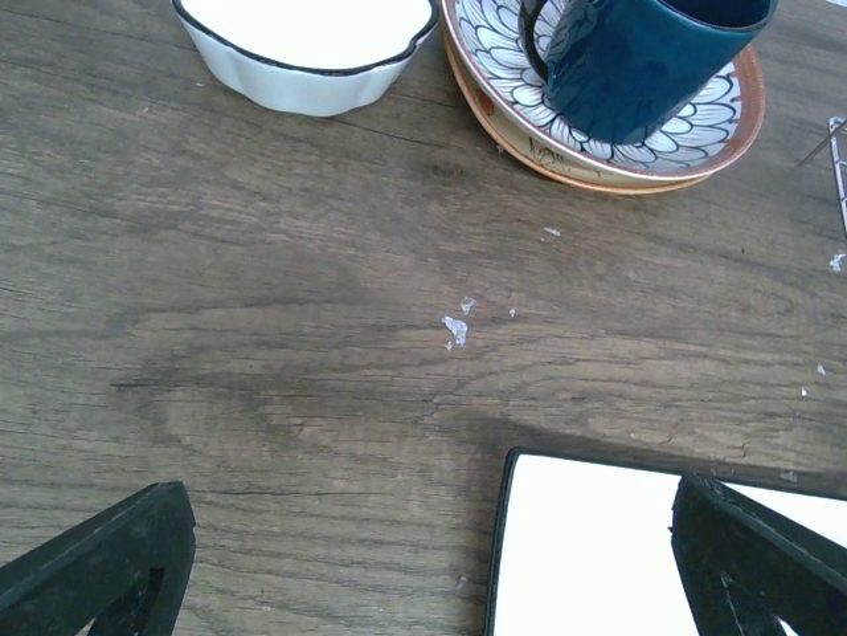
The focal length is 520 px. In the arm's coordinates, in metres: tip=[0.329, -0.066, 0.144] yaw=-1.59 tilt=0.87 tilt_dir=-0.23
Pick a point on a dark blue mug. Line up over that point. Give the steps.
Dark blue mug: pixel (627, 62)
Spot straight below the gripper: (355, 532)
Gap right in the image ≈ 0.114 m
Gap up in the image ≈ 0.208 m
Image right, in the arm's axes = (cos(yaw), sin(yaw)) = (cos(-1.59), sin(-1.59)) = (-0.019, -1.000)
Image up, in the arm's axes = (-sin(yaw), cos(yaw)) = (1.000, -0.019)
Move = gap right × image right + gap up × image up = 0.114 × (-0.019, -1.000) + 0.208 × (1.000, -0.019) = (0.206, -0.118) m
New position = tip + move = (0.329, -0.066) + (0.206, -0.118) = (0.535, -0.184) m
Length of the move = √(0.206² + (-0.118)²) = 0.237 m
Lined up before moving (within 0.02 m)? 0.237 ≥ 0.02, so no
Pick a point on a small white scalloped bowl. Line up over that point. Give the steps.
Small white scalloped bowl: pixel (322, 58)
Spot straight below the gripper: (355, 532)
Gap right in the image ≈ -0.032 m
Gap up in the image ≈ 0.249 m
Image right, in the arm's axes = (cos(yaw), sin(yaw)) = (cos(-1.59), sin(-1.59)) = (-0.019, -1.000)
Image up, in the arm's axes = (-sin(yaw), cos(yaw)) = (1.000, -0.019)
Move = gap right × image right + gap up × image up = -0.032 × (-0.019, -1.000) + 0.249 × (1.000, -0.019) = (0.250, 0.027) m
New position = tip + move = (0.329, -0.066) + (0.250, 0.027) = (0.579, -0.039) m
Length of the move = √(0.250² + 0.027²) = 0.251 m
Lined up before moving (within 0.02 m)? 0.251 ≥ 0.02, so no
